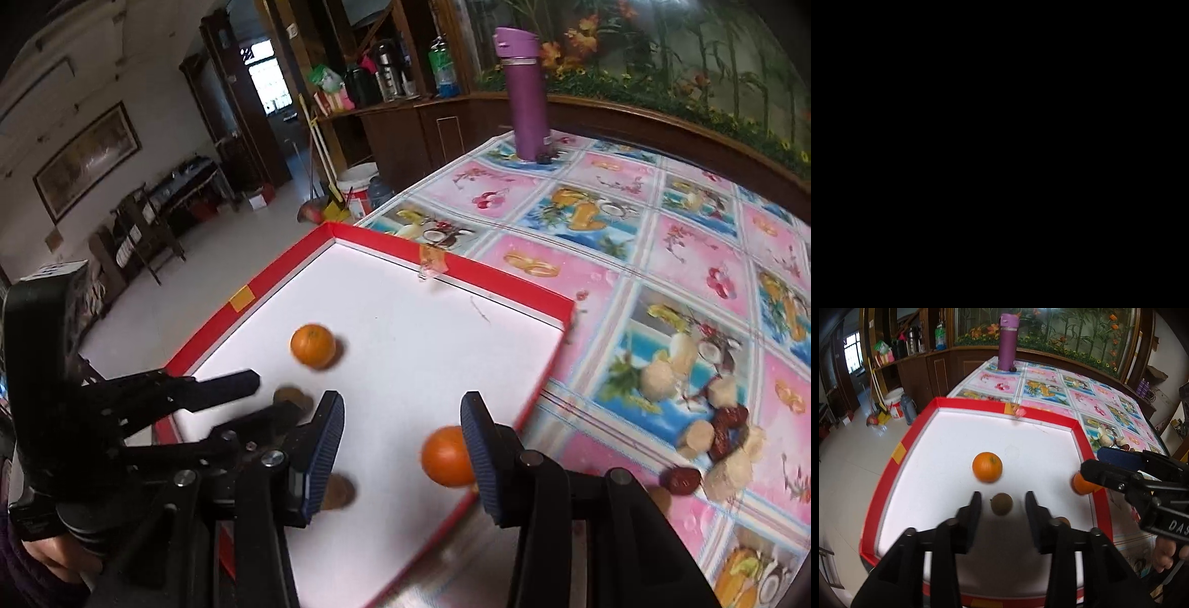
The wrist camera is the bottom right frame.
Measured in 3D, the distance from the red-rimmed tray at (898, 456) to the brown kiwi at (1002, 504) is 13.9cm.
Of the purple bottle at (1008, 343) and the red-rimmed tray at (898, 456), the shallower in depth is the red-rimmed tray.
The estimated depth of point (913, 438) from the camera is 17.4cm.
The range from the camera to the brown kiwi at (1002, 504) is 12.7cm.
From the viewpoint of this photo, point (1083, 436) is 20.3cm away.
